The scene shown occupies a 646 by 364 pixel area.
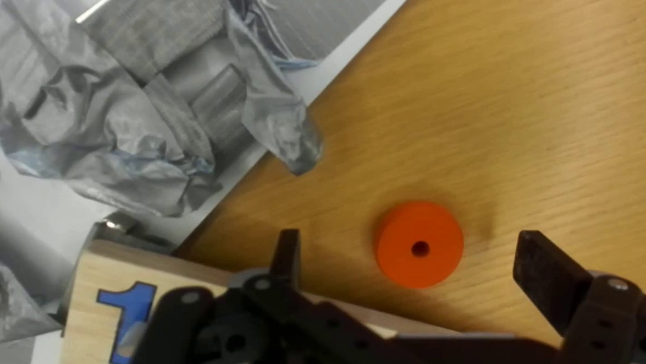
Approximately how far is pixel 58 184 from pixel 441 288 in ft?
0.540

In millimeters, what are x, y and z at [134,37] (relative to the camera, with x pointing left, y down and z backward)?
(61, -47, -133)

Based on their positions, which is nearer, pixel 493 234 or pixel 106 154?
pixel 106 154

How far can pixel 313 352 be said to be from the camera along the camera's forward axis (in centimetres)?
8.6

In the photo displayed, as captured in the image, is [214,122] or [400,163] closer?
[214,122]

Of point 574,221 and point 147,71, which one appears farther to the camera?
point 574,221

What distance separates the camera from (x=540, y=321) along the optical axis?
0.611 feet

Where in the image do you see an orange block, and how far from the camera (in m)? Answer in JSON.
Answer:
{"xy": [419, 245], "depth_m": 0.166}

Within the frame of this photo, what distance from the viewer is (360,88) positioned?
0.506ft

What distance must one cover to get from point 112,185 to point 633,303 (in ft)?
0.549

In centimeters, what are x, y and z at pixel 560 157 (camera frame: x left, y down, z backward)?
(-9.7, -1.0, -16.2)

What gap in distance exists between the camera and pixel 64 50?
0.138 meters

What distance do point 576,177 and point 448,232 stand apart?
0.059m

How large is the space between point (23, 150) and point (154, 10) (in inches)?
2.84

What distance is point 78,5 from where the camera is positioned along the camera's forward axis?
142mm

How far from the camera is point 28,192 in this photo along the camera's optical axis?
161 millimetres

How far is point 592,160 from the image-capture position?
0.534 ft

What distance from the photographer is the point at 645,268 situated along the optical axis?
6.99 inches
